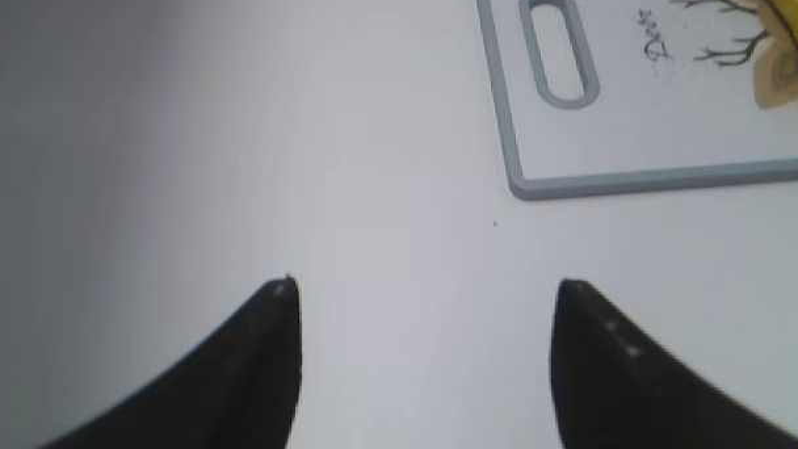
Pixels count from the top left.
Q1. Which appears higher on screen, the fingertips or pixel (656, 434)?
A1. the fingertips

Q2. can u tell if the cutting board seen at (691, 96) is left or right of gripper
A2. right

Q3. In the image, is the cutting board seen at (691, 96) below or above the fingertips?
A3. above

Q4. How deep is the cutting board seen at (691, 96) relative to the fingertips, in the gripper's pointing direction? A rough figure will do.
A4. 12in

